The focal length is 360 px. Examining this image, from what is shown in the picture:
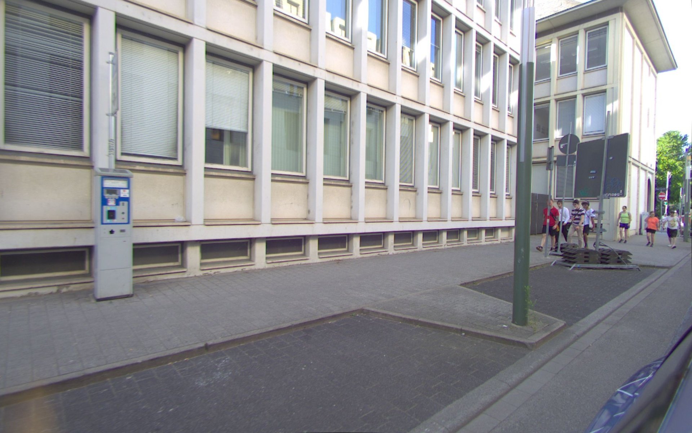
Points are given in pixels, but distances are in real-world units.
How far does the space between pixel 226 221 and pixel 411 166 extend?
593 centimetres

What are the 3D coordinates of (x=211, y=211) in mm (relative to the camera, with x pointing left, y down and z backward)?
(2348, -18, -6438)

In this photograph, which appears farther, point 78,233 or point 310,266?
point 310,266

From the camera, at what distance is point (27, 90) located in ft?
15.8

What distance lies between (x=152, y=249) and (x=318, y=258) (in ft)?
11.0

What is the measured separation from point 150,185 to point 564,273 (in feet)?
29.6

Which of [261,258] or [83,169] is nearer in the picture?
[83,169]

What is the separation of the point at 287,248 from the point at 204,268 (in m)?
1.91

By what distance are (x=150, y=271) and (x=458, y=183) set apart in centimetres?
968

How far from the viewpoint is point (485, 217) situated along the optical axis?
12645mm

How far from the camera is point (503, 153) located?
549 inches

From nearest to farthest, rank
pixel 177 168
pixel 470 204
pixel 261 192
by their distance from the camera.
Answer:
1. pixel 177 168
2. pixel 261 192
3. pixel 470 204

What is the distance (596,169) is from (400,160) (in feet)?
18.1

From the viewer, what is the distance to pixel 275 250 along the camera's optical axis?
7485 mm

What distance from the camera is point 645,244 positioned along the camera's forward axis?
16129 millimetres

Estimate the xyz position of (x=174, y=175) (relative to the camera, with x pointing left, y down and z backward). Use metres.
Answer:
(2.80, -0.59, -6.00)

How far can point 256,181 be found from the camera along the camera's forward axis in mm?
6977

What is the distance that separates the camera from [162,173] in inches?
230

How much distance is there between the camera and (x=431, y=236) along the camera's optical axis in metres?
11.1

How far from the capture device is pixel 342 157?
898cm

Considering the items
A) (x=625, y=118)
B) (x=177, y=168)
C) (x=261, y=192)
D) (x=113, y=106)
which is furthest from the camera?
(x=625, y=118)

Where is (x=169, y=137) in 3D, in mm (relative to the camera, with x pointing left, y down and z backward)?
(2899, -1208, -6022)

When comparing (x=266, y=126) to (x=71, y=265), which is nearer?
(x=71, y=265)
